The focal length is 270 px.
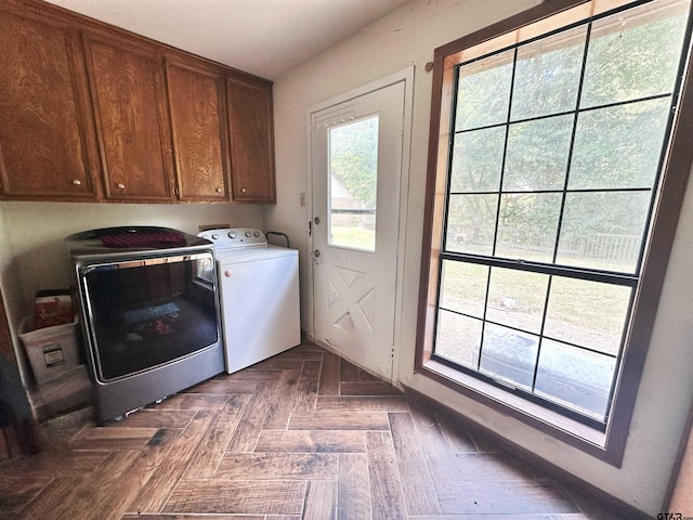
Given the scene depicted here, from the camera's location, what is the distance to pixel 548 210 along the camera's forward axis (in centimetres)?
121

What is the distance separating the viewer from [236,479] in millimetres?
1235

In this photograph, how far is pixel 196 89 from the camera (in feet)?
6.53

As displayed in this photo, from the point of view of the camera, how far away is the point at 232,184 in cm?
226

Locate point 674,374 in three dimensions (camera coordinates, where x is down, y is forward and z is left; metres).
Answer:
(0.41, 0.96, -1.18)

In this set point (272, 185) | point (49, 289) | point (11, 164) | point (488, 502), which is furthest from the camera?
point (272, 185)

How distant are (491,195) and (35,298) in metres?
2.88

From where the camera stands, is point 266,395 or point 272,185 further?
point 272,185

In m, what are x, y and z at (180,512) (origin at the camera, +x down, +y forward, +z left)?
(1.04, 1.09, 0.68)

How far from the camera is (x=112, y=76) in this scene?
1.66m

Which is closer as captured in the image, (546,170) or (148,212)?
(546,170)

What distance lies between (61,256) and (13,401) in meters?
0.95

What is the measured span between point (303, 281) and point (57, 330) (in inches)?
63.9

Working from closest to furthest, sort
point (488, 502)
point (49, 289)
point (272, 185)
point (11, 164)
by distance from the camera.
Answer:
1. point (488, 502)
2. point (11, 164)
3. point (49, 289)
4. point (272, 185)

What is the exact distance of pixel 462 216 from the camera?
4.91 ft

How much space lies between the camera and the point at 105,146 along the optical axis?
1.68 metres

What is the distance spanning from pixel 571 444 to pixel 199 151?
2844 mm

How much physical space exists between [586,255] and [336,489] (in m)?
1.50

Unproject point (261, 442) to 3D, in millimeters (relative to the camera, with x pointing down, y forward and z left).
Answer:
(983, 1432, 458)

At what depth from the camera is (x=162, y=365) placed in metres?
1.69

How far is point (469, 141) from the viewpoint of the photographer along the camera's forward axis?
1417 mm

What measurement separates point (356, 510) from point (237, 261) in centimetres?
155

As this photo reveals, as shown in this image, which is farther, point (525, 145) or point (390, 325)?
point (390, 325)
